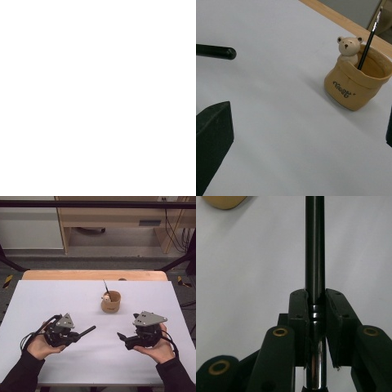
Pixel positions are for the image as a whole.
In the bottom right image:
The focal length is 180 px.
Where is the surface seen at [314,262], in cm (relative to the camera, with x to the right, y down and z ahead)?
(1.1, -1.6, 8.9)

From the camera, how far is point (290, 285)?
21.0 cm

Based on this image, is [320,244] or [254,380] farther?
[320,244]

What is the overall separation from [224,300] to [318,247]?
0.501 ft

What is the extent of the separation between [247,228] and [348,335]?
219 mm

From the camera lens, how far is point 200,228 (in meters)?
0.243

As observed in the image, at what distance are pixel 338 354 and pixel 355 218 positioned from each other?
0.222 meters

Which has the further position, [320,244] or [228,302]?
[228,302]

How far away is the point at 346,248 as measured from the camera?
22.5 cm

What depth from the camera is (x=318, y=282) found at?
8.9cm

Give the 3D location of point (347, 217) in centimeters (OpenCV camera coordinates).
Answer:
(7.4, -10.5, 24.1)

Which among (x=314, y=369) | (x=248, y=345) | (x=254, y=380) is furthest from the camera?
(x=248, y=345)

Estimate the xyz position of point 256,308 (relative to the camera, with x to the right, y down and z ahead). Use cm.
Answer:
(-4.3, 1.6, 20.2)

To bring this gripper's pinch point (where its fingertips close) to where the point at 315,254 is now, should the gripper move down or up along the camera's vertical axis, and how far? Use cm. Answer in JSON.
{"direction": "up", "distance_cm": 2.7}

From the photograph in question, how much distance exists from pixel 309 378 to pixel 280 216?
0.724 feet

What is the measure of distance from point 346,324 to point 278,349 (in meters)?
0.027

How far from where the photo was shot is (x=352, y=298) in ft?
0.663

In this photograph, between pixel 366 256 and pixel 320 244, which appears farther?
pixel 366 256

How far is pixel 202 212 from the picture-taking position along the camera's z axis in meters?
0.253

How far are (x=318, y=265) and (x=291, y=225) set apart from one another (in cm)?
17.0

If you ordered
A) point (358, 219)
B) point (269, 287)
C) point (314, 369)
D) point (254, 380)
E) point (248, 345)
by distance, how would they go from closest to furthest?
point (254, 380)
point (314, 369)
point (248, 345)
point (269, 287)
point (358, 219)

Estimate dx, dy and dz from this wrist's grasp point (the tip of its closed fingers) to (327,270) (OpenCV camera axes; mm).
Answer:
(28, -36, 102)

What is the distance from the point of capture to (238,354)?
0.186 meters

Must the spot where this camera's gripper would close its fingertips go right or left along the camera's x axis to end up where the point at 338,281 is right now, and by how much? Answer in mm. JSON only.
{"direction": "right", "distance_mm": 41}

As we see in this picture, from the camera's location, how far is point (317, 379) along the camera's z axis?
0.085 metres

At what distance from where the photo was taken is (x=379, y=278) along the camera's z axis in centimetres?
20.9

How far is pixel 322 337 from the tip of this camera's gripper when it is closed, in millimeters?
30
